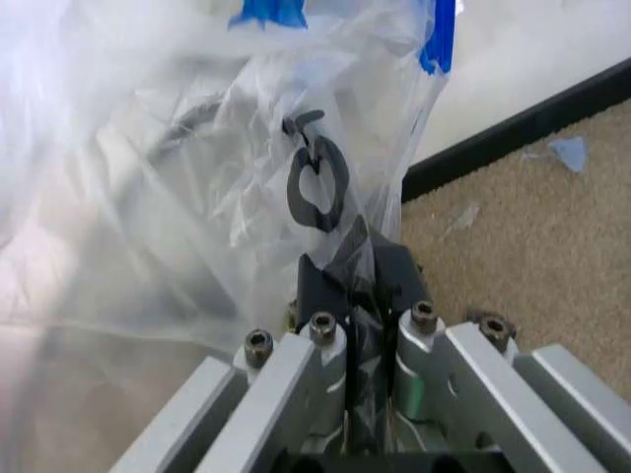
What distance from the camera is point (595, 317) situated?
355mm

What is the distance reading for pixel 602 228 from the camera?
392mm

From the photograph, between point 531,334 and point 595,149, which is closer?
point 531,334

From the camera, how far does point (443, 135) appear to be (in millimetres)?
466

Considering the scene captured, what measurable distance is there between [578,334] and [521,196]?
16.0 cm

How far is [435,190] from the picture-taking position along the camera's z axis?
514 mm

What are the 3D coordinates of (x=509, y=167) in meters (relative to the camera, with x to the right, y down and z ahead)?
(0.297, -0.082, 0.479)

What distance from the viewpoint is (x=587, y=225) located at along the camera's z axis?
40.1 cm

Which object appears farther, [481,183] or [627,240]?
[481,183]

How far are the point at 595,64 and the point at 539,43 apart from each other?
0.097 meters

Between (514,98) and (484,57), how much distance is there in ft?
0.257

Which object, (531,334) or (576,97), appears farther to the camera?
(576,97)

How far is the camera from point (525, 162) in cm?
47.3

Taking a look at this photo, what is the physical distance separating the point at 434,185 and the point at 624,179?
232 mm

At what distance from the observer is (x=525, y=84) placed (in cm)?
43.3

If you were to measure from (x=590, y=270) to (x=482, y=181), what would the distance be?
0.161 metres

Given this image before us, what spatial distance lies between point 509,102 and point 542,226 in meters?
0.137

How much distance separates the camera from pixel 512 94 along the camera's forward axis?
0.439 meters

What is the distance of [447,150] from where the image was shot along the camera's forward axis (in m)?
0.481

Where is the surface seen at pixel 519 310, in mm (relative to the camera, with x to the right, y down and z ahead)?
(255, 66, 391)

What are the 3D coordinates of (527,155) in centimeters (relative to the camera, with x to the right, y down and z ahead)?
(32.3, -9.5, 47.4)
